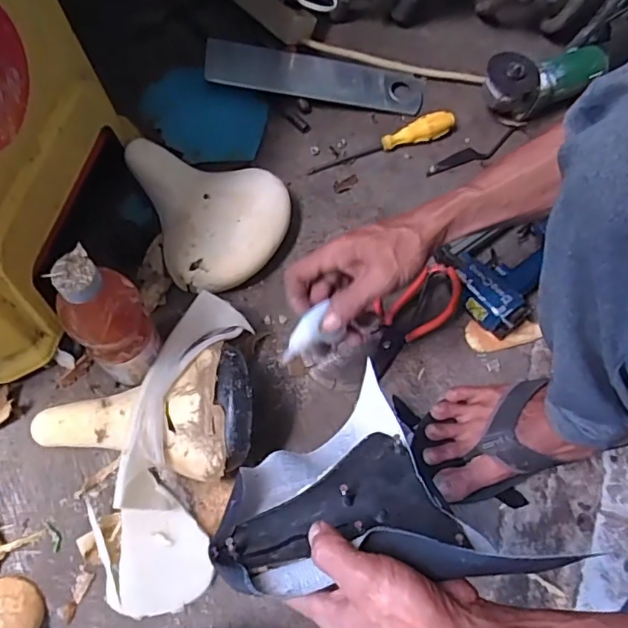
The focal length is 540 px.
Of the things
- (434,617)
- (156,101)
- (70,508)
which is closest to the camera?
(434,617)

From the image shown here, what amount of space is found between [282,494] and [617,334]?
0.889ft

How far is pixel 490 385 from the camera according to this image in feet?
2.07

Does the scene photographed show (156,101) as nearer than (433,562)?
No

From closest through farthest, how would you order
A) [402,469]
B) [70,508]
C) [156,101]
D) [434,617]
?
[434,617], [402,469], [70,508], [156,101]

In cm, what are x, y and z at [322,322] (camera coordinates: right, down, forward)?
(0.7, 0.8, 46.1)

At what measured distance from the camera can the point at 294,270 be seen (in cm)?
46.6

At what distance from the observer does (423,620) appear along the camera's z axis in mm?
305

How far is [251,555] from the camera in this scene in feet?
1.26

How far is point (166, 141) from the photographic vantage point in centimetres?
71.3

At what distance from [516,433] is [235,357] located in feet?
0.98

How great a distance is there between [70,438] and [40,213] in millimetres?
225

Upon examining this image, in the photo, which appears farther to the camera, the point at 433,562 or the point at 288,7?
the point at 288,7

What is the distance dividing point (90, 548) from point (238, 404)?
0.21 meters

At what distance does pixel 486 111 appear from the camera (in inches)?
32.45

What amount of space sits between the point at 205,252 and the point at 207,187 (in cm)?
7.9

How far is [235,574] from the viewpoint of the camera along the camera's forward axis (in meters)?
0.36

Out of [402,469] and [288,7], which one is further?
[288,7]

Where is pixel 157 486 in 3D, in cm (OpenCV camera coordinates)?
(-15.6, 17.2, 53.2)

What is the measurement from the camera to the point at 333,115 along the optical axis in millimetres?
770

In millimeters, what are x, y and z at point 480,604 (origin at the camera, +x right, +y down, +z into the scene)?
(101, 177, 331)

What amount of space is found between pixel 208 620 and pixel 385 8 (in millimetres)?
850

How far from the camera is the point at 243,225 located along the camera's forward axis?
2.099 feet
